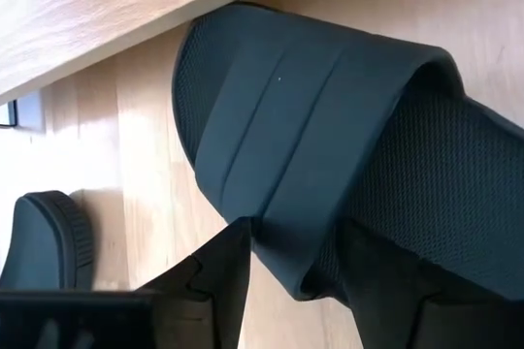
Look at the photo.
Q1. Assuming the textured footbed @ <459, 190> and the black slide @ <49, 262> were identical in real size, which would cover more pixels, the black slide @ <49, 262> or the textured footbed @ <459, 190>?
A1. the textured footbed

Q2. Reading the image from its top edge downward, does the black slide @ <49, 262> come before the textured footbed @ <459, 190>?
A2. no

Q3. Would a line sliding down from the top of the photo reach the textured footbed @ <459, 190> before the wide strap @ <318, 77>?
A3. no

Q4. To approach the black slide @ <49, 262> from its side facing away from the gripper, should you come in from the right or left, in the camera's view?
A4. left

Q5. To stretch a string straight from the camera to one object, which needs the longer string, the wide strap @ <318, 77> or the black slide @ <49, 262>?
A5. the black slide

Q6. After a left-right flip of the picture, where would the wide strap @ <318, 77> sit relative to the textured footbed @ <459, 190>: left or right?
A6. right

